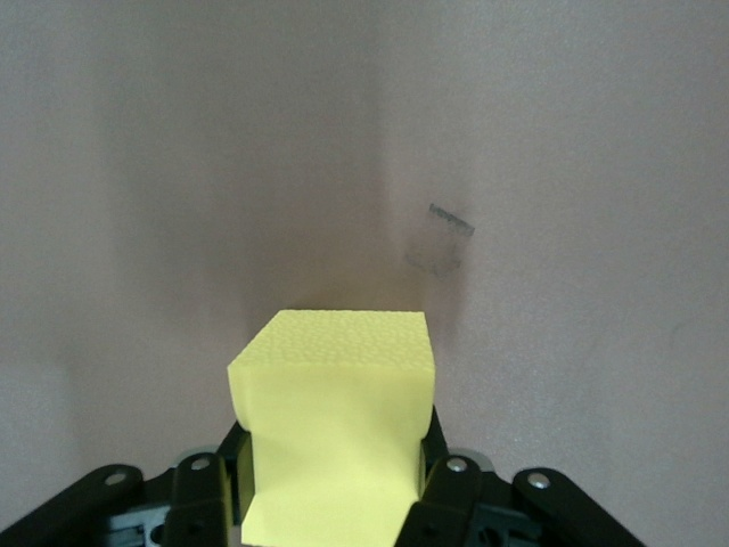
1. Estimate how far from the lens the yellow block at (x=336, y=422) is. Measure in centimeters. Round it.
13 cm
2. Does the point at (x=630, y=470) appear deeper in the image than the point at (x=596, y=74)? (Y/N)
Y
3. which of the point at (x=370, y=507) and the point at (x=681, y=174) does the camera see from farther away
the point at (x=681, y=174)
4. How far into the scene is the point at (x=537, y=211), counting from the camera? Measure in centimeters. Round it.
17 cm
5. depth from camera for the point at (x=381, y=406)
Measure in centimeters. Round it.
13 cm
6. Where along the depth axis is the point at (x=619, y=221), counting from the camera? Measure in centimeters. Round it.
17 cm
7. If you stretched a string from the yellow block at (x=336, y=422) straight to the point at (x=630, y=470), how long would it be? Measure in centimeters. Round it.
14 cm
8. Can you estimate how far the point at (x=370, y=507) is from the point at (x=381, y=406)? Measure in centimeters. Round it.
4 cm
